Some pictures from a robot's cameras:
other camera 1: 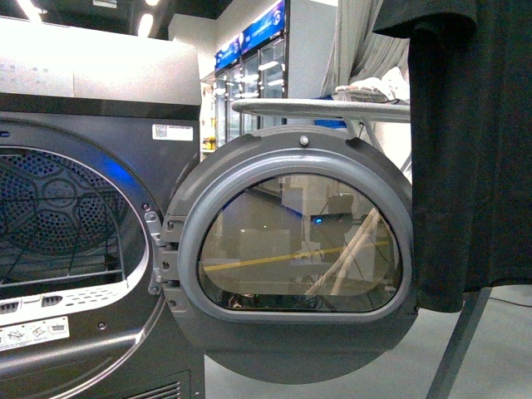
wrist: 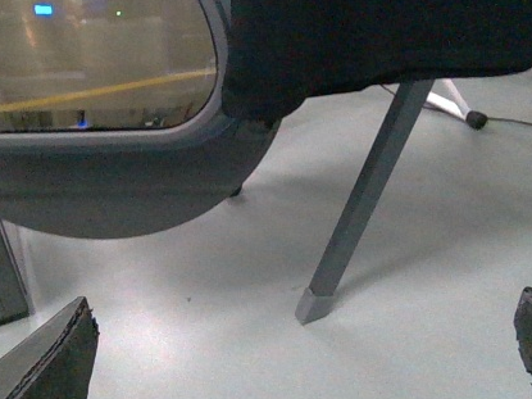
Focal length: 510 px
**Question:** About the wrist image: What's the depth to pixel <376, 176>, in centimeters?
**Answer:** 71.5 cm

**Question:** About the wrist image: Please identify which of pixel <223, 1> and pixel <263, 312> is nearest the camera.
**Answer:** Pixel <223, 1>

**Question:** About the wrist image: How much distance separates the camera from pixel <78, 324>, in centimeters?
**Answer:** 9.1 cm

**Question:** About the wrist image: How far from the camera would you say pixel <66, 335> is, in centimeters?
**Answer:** 8.6 cm

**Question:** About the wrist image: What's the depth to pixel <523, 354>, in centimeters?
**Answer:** 9.9 cm

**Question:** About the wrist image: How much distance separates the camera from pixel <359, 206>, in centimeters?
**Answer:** 73.6 cm

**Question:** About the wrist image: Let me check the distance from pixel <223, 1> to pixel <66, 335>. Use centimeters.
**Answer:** 44.6 cm

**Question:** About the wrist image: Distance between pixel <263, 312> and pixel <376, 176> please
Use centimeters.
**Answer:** 32.4 cm

